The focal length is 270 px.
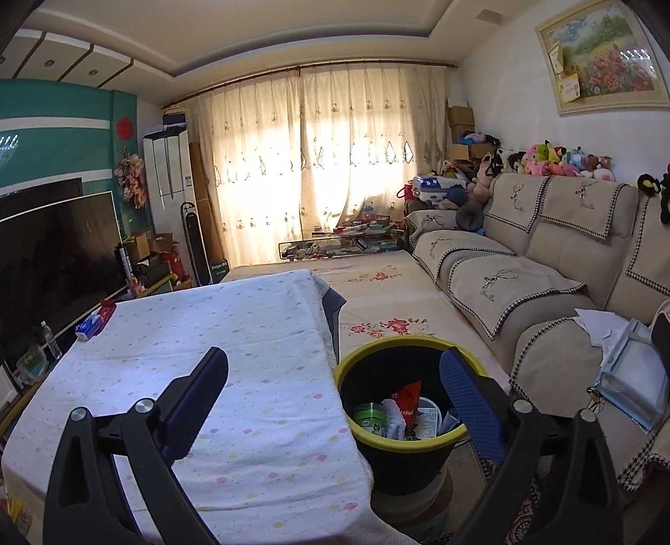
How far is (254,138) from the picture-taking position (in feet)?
8.466

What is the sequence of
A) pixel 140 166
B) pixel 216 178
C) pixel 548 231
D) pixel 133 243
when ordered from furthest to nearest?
pixel 216 178, pixel 140 166, pixel 133 243, pixel 548 231

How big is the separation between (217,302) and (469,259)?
1.270 m

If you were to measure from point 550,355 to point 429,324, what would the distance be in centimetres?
73.6

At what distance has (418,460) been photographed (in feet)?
0.895

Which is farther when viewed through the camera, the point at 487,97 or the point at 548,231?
the point at 487,97

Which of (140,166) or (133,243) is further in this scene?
(140,166)

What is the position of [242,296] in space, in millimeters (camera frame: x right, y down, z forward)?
(-200, 51, 553)

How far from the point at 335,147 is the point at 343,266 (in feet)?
4.379

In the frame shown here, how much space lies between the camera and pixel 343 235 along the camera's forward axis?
266.7 centimetres

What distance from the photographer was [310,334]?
0.407m

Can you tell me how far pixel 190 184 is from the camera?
7.792 ft

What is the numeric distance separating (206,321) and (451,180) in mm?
2312

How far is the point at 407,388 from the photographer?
1.327 feet

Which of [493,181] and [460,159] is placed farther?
[460,159]

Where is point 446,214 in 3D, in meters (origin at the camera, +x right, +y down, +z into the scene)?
(0.913, -0.476, 2.043)

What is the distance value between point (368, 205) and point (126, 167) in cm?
258.3

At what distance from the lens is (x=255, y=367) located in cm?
34.1

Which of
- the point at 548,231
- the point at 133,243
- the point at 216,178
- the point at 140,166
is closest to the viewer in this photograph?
the point at 548,231

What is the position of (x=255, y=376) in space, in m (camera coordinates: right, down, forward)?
(-0.105, 0.137, 0.324)

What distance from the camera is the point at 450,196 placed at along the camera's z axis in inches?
82.42

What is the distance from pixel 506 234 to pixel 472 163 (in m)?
0.933

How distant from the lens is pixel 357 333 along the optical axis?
4.295ft
